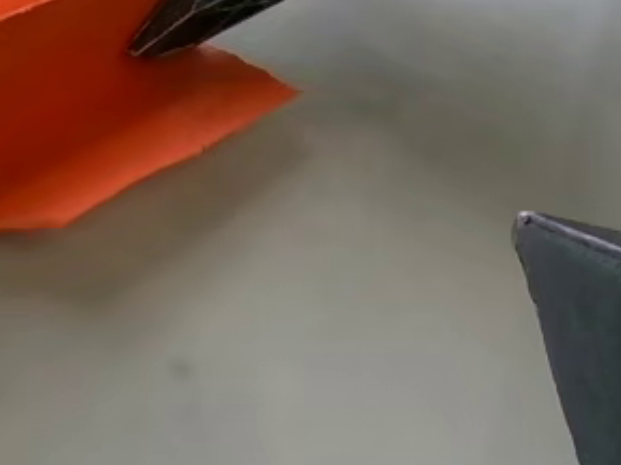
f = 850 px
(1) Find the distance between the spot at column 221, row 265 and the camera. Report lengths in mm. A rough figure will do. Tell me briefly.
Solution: Roughly 186 millimeters.
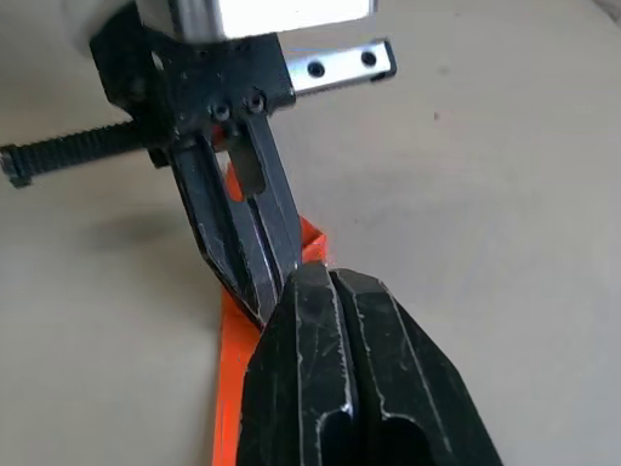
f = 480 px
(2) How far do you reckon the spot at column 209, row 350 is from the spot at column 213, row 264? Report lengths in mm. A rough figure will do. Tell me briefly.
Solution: Around 35 millimeters.
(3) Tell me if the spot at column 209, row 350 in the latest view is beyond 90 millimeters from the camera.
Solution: yes
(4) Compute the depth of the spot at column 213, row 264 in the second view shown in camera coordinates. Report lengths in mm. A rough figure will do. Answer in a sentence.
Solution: It's about 154 millimeters away.
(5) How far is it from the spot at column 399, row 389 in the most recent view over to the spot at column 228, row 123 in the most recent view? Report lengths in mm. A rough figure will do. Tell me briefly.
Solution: approx 110 millimeters
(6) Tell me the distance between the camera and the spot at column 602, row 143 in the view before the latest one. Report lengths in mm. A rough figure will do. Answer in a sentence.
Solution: It's about 255 millimeters away.
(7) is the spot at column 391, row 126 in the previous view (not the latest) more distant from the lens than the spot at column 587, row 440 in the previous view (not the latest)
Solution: yes
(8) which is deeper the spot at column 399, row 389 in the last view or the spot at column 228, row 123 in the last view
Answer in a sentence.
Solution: I'd go with the spot at column 228, row 123 in the last view.
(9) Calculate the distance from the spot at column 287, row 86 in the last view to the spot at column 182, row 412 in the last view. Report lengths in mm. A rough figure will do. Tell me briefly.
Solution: Around 112 millimeters, point to point.
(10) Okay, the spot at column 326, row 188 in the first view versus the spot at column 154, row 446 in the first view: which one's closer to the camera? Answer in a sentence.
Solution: The nearer one is the spot at column 154, row 446 in the first view.
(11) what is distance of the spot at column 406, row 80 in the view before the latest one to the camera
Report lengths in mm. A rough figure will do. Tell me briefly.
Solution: Maybe 240 millimeters.
